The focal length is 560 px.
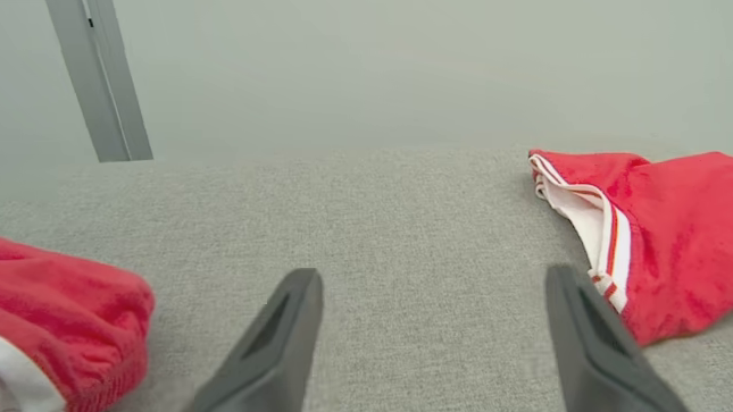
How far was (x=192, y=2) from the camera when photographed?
71.5cm

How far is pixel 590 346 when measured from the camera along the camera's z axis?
0.268 ft

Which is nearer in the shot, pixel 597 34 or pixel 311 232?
pixel 311 232

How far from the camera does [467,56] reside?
2.495 feet

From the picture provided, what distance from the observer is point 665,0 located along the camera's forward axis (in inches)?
28.95

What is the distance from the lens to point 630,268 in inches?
10.84

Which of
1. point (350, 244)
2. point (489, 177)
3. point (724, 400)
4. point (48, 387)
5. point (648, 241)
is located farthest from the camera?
point (489, 177)

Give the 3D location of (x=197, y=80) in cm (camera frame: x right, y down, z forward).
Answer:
(-21.7, -16.3, 76.2)

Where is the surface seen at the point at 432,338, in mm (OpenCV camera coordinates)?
(32, 65, 270)

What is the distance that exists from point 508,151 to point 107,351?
1.189 ft

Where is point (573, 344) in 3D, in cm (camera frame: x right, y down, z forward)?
(3.3, 2.2, 8.6)

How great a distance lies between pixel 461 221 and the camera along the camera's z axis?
0.364m

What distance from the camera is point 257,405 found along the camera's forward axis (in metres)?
0.080

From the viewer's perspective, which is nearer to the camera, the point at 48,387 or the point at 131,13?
the point at 48,387

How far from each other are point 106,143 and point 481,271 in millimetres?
651

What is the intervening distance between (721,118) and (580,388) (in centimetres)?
91.7

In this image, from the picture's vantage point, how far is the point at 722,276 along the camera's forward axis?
0.274m

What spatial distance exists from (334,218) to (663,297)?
0.200 m

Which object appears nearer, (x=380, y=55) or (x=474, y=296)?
(x=474, y=296)

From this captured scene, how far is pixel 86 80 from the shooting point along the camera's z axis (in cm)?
75.5

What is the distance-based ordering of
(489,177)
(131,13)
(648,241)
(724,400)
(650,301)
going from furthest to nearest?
(131,13)
(489,177)
(648,241)
(650,301)
(724,400)

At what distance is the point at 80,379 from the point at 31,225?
0.729ft

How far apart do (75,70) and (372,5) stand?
0.384 metres
